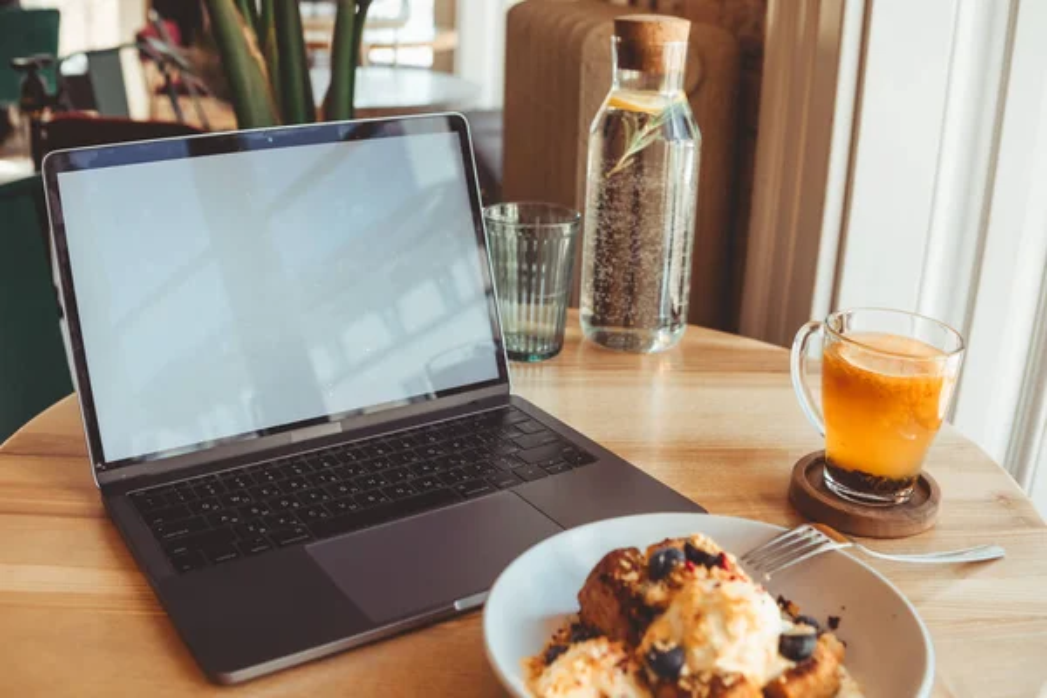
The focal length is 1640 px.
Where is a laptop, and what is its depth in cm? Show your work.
Pixel: (306, 386)
Opposite edges: (143, 145), (463, 611)
Apparent size = √((463 − 143)² + (611 − 145)²) = 565 px
Physical size ≈ 35.6 cm
Distance from the camera = focal length × physical size ÷ apparent size = 1640 × 35.6 ÷ 565 = 103.3 cm
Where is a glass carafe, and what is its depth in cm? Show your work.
Pixel: (641, 194)
Opposite edges: (630, 348), (651, 16)
Apparent size = √((651 − 630)² + (348 − 16)²) = 333 px
Physical size ≈ 25.0 cm
Distance from the camera = focal length × physical size ÷ apparent size = 1640 × 25.0 ÷ 333 = 123.1 cm
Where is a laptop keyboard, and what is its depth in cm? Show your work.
Pixel: (349, 485)
Opposite edges: (150, 527), (583, 451)
Apparent size = √((583 − 150)² + (527 − 451)²) = 440 px
Physical size ≈ 27.0 cm
Distance from the camera = focal length × physical size ÷ apparent size = 1640 × 27.0 ÷ 440 = 100.6 cm
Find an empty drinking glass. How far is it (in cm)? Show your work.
Pixel: (533, 274)
Opposite edges: (529, 203), (534, 360)
Apparent size = √((534 − 529)² + (360 − 203)²) = 157 px
Physical size ≈ 12.0 cm
Distance from the camera = focal length × physical size ÷ apparent size = 1640 × 12.0 ÷ 157 = 125.4 cm
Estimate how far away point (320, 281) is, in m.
1.095
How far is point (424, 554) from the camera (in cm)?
93.7
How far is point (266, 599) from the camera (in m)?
0.893
